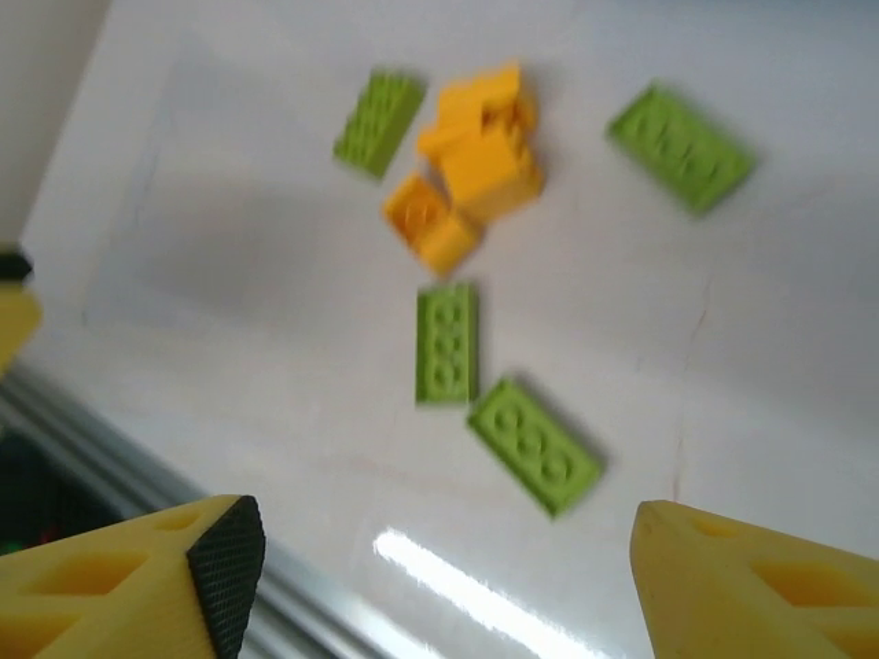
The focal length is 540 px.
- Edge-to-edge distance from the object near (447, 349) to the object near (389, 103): 0.088m
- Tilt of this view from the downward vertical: 31 deg
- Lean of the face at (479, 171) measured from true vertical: 88 deg
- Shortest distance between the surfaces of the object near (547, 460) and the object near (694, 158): 0.111m
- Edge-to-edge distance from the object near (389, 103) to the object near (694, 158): 0.125m
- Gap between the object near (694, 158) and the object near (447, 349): 0.099m
